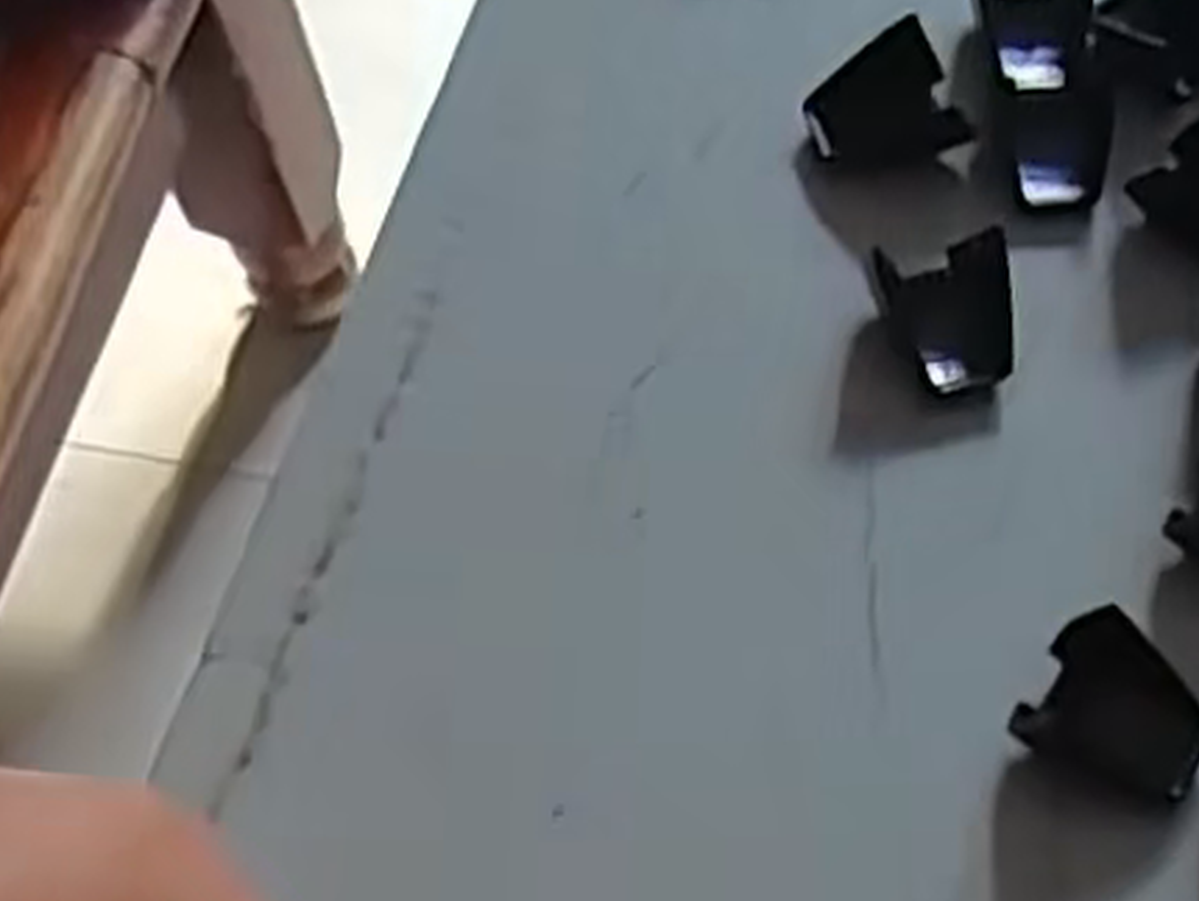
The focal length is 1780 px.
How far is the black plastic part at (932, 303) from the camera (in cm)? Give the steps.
Edge pixels: (958, 240), (957, 400)
Actual size ≈ 2.3 cm
Apparent size = √((958 − 957)² + (400 − 240)²) = 160 px
Depth = focal length × actual size / apparent size = 1780 × 2.3 / 160 = 25.6 cm
